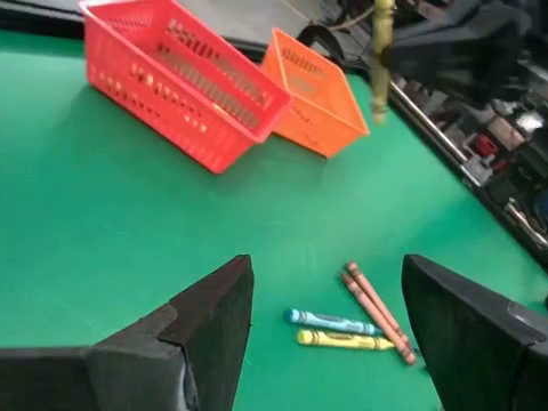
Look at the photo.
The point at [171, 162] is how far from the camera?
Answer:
Looks like 28.1 cm.
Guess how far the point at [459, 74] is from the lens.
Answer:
Estimated at 23.1 cm.
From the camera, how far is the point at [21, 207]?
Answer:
About 19.8 cm from the camera.
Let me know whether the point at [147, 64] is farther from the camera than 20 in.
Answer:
Nope
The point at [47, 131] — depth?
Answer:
Maybe 23.7 cm.
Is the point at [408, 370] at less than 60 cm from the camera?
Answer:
Yep
